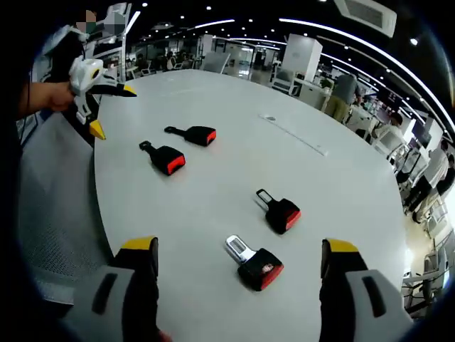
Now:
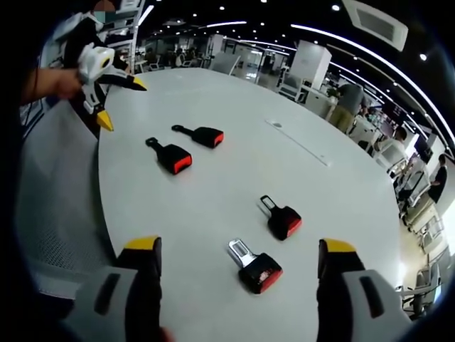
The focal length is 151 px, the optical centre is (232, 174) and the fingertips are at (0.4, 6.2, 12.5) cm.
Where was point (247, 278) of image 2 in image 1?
[246, 275]
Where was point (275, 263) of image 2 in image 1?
[275, 258]
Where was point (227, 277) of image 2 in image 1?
[226, 275]
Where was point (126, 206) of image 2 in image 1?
[123, 210]
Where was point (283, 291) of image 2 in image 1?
[284, 287]
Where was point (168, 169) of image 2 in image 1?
[162, 170]
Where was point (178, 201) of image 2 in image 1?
[173, 201]
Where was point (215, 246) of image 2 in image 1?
[213, 244]
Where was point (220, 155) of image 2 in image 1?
[213, 153]
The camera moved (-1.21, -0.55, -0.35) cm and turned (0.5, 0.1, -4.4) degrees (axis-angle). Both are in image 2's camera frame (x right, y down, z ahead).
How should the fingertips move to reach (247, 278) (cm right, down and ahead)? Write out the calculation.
In image 1: (246, 275)
Lens distortion: too large to triangulate
Depth by eye ≈ 16.4 cm
Right of the camera ≈ 1.9 cm
Down from the camera ≈ 13.8 cm
Offset = (right, down, depth) − fingertips = (1.9, 13.8, 16.4) − (0.4, 6.2, 12.5) = (1.5, 7.6, 3.9) cm
Between the fingers? no
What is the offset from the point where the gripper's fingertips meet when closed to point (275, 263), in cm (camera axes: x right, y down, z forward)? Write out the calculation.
In image 1: (275, 258)
Lens distortion: too large to triangulate
Depth by eye ≈ 17.6 cm
Right of the camera ≈ 5.9 cm
Down from the camera ≈ 12.3 cm
Offset = (right, down, depth) − fingertips = (5.9, 12.3, 17.6) − (0.4, 6.2, 12.5) = (5.5, 6.1, 5.1) cm
Between the fingers? no
